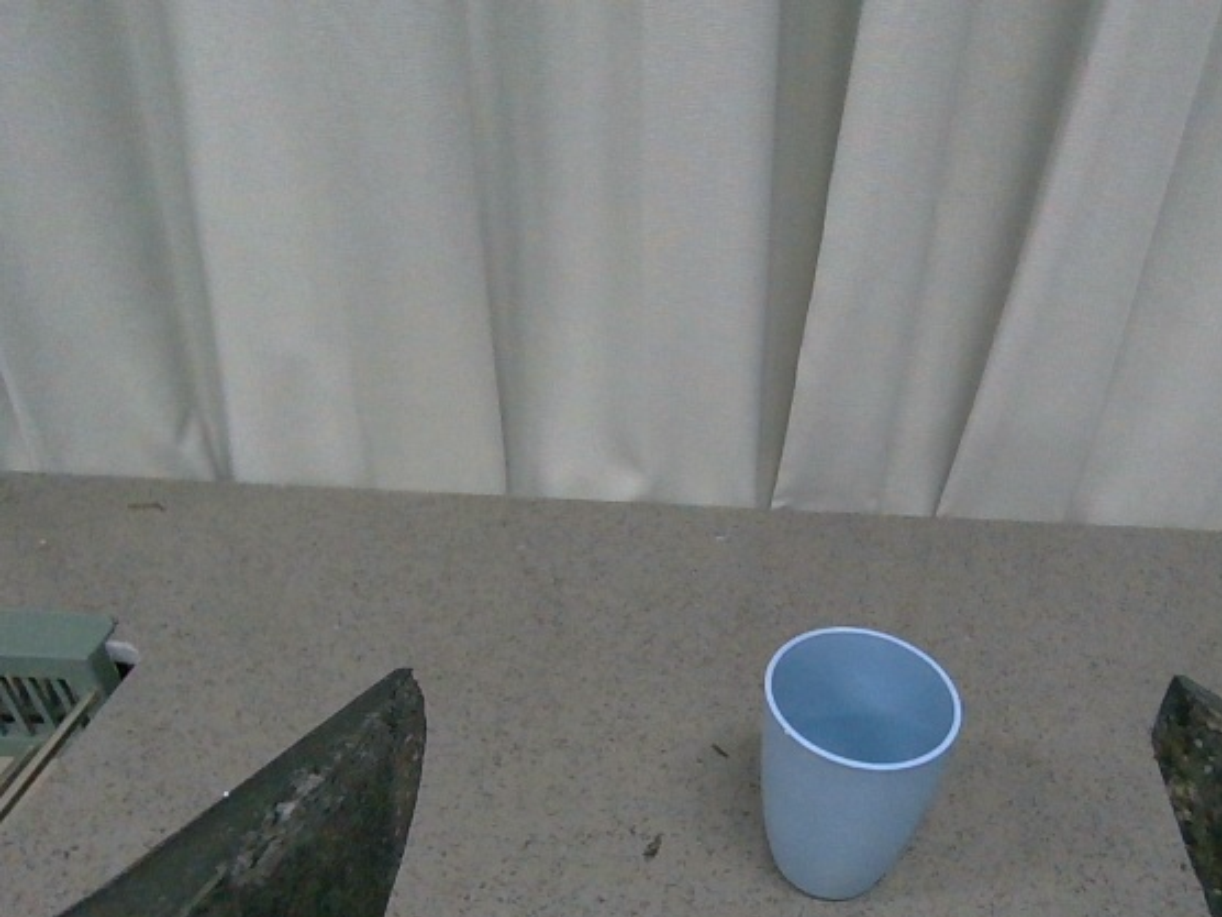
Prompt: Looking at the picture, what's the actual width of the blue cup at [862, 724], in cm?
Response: About 7 centimeters

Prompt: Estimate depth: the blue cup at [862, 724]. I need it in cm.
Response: About 40 centimeters

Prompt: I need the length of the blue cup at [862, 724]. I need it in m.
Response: About 0.11 meters

